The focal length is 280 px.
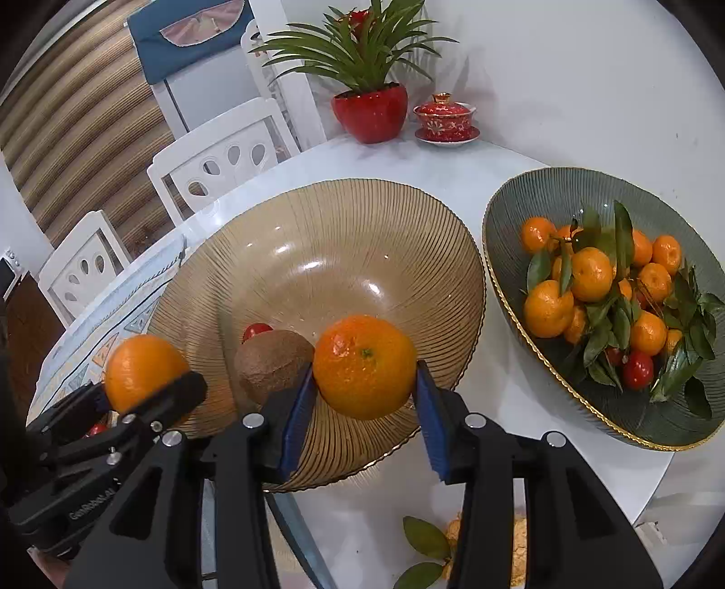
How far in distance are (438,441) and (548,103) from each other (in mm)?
470

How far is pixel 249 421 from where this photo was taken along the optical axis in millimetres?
75

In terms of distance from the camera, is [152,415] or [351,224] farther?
[351,224]

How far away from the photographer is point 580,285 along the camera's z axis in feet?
0.465

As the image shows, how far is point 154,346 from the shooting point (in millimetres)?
115

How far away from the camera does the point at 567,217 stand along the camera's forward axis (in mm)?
211

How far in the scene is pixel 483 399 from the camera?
6.82 inches

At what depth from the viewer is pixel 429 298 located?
0.210 meters

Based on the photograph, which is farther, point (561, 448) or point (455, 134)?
point (455, 134)

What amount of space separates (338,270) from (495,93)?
1.367 feet

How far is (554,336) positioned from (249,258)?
0.925 ft

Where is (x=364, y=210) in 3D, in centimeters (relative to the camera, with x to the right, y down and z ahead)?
(0.2, -8.4, 25.7)

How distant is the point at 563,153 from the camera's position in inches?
12.24

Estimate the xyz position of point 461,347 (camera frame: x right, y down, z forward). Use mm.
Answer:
(56, 27, 152)

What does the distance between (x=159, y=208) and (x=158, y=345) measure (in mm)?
1838

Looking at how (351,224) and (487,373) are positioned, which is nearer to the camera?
(487,373)

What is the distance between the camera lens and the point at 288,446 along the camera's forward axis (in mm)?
71

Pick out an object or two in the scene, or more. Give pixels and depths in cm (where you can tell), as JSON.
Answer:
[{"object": "kiwi", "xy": [272, 365], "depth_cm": 17.0}, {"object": "lidded red cup", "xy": [447, 117], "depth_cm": 36.5}, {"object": "cherry tomato", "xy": [256, 330]}, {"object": "tangerine", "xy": [365, 366], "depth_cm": 10.0}, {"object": "red plant pot", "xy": [370, 116], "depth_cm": 44.5}]
